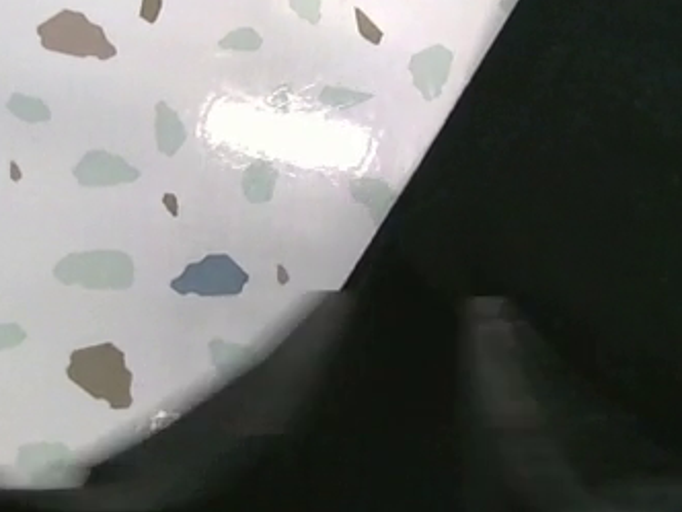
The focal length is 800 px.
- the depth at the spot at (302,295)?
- Roughly 214 mm.
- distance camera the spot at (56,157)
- Around 219 mm.
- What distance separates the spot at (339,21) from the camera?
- 205 mm, roughly.
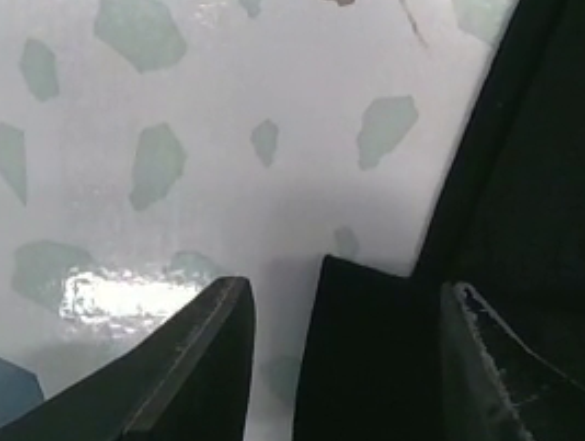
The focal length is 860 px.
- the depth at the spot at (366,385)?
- Roughly 169 mm.
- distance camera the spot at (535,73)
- Around 154 mm.
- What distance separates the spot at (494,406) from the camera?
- 88 mm, roughly.
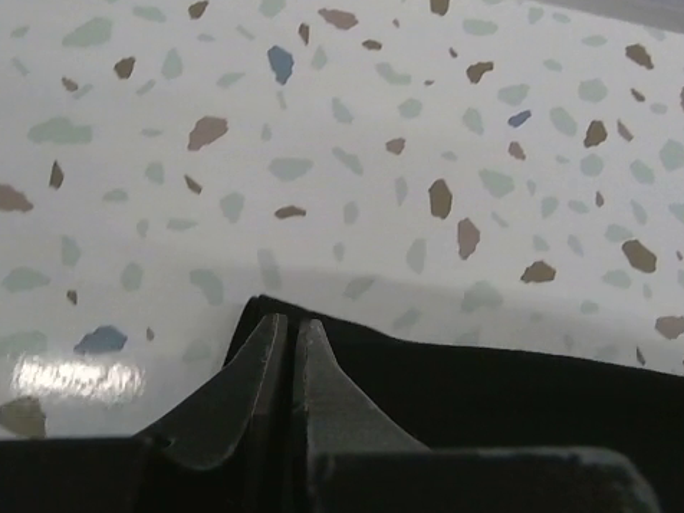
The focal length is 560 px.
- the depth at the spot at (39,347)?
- Roughly 215 mm.
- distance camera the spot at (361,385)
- Around 241 mm.
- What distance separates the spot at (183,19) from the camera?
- 267 mm, roughly.
